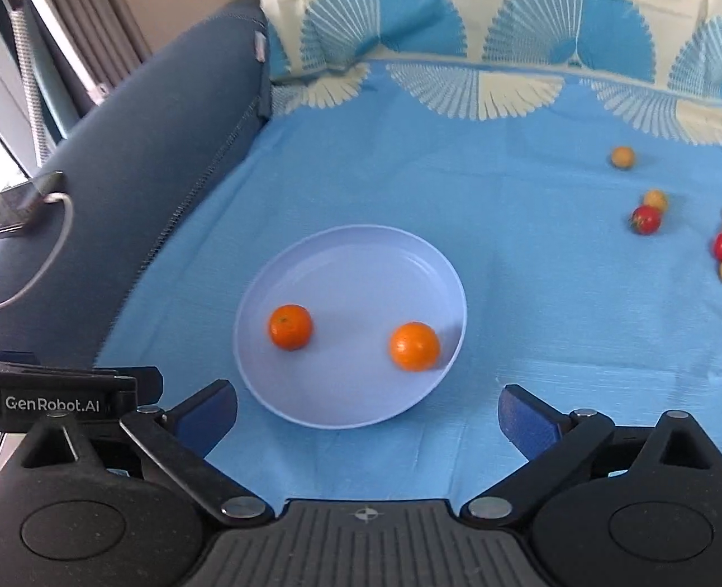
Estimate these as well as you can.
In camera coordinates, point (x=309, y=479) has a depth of 29.2 cm.
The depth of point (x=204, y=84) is 49.1 cm.
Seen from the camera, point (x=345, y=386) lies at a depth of 32.6 cm.
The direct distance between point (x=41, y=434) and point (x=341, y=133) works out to 51.7 cm.
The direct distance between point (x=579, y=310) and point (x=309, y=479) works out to 25.8 cm.
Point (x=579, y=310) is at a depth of 32.1 cm.
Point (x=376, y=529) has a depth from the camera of 5.4 cm.
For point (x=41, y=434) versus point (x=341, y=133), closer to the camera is point (x=41, y=434).
